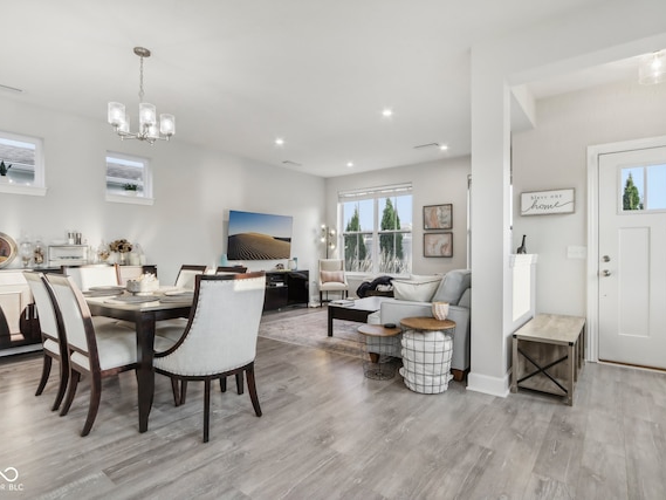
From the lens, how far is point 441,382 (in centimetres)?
280

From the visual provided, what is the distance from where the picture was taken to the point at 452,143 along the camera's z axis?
18.2 ft

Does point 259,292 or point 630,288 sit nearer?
point 259,292

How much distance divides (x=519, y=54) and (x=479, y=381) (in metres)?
2.47

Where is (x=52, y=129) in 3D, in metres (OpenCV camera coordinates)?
(-3.28, -1.41, 4.37)

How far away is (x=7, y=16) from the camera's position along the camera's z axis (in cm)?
260

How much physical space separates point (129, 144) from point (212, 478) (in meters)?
4.64

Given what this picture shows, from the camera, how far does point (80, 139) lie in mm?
4584

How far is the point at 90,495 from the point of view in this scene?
65.1 inches

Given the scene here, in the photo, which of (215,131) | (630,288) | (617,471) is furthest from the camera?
(215,131)

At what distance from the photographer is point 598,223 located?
3.52 m

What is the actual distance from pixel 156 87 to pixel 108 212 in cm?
197

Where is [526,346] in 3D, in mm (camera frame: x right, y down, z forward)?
(1671, 829, 3097)

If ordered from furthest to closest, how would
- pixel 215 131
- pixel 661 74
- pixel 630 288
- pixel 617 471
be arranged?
pixel 215 131, pixel 630 288, pixel 661 74, pixel 617 471

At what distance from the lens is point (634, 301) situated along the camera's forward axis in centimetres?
333

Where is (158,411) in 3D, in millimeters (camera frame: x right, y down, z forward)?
(-1190, 1104, 2531)

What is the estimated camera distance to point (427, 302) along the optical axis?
331 centimetres

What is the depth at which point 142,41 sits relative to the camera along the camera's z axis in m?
2.87

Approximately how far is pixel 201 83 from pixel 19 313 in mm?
2964

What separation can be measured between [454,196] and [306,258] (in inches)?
127

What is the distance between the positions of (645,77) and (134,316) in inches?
165

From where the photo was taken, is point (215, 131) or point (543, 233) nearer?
point (543, 233)

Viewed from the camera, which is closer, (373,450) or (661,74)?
(373,450)
